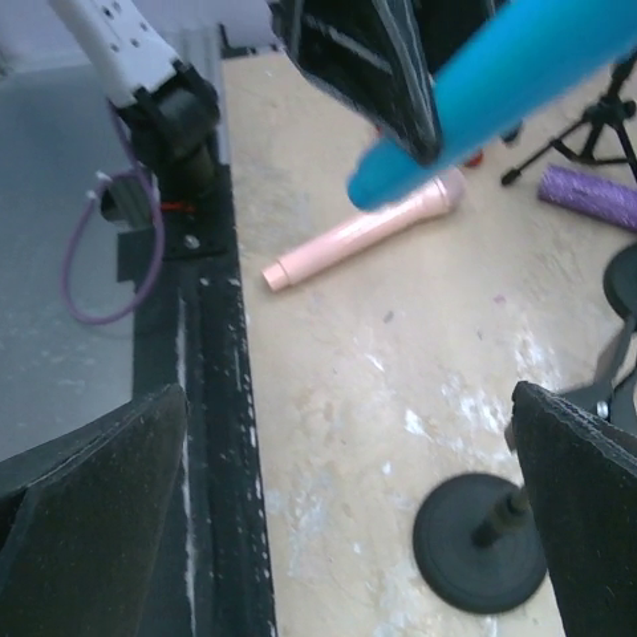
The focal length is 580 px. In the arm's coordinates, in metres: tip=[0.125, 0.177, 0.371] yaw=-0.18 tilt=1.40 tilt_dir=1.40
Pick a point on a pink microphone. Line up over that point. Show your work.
Pink microphone: at (297, 268)
Spot straight below the gripper: (374, 612)
Error right in the picture ≈ -0.069 m
Error up in the picture ≈ 0.305 m
Picture right, in the arm's axes = (cos(yaw), sin(yaw)) = (cos(-0.18), sin(-0.18)) = (0.984, -0.179)
Picture up, in the arm's axes = (-sin(yaw), cos(yaw)) = (0.179, 0.984)
Move = error right × picture right + error up × picture up = -0.069 × (0.984, -0.179) + 0.305 × (0.179, 0.984) = (-0.013, 0.312) m
Target = tip + move = (0.125, 0.177) + (-0.013, 0.312) = (0.112, 0.489) m
Length of the move = √((-0.013)² + 0.312²) = 0.312 m
Already lined up (within 0.02 m)? 0.312 ≥ 0.02, so no
